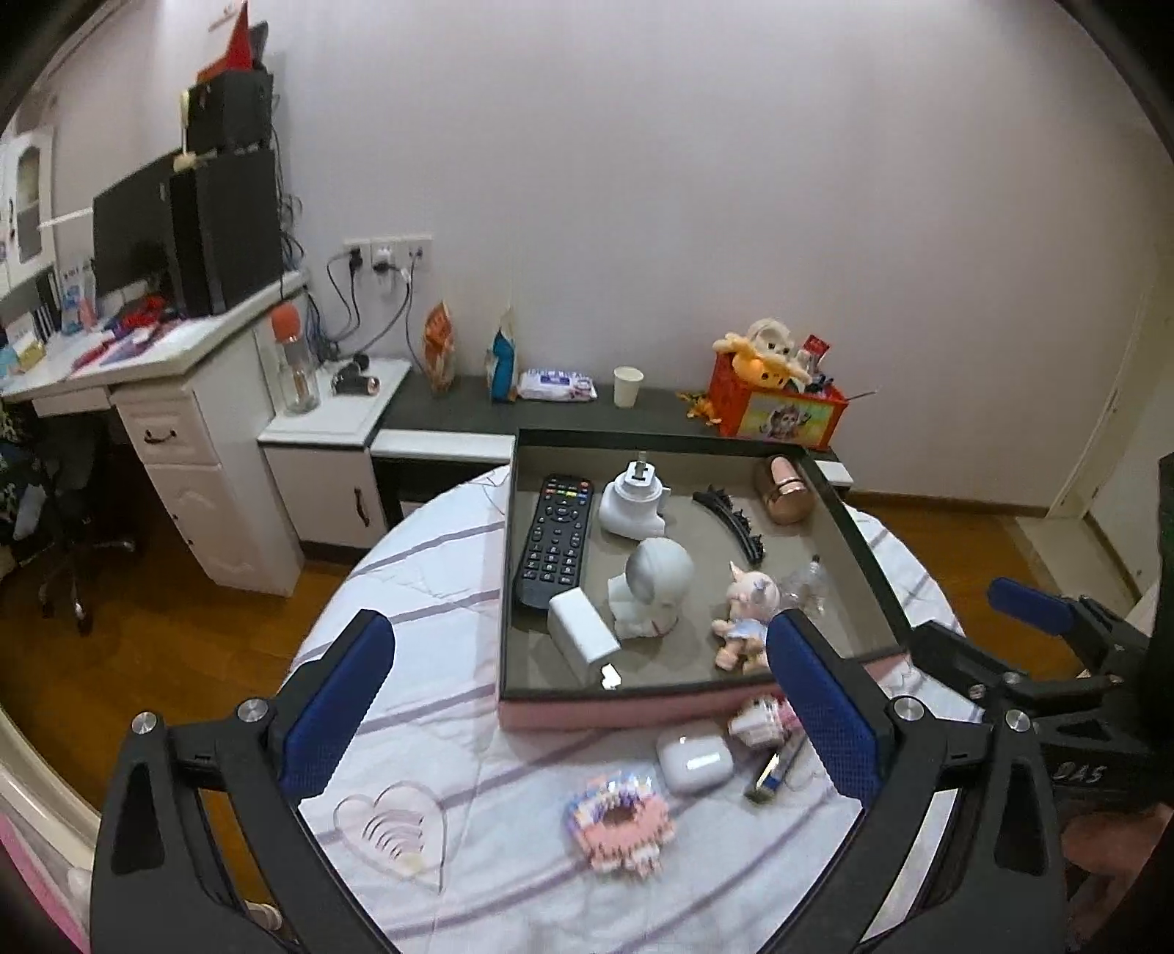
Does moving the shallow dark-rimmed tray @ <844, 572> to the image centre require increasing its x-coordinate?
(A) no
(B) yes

A

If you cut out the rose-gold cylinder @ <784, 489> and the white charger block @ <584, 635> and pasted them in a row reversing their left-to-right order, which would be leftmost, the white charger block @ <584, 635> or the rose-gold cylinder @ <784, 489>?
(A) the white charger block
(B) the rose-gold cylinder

B

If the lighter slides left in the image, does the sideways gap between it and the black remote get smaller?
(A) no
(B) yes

B

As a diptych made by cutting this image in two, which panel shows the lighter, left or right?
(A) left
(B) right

B

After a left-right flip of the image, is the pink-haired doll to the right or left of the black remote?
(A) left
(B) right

A

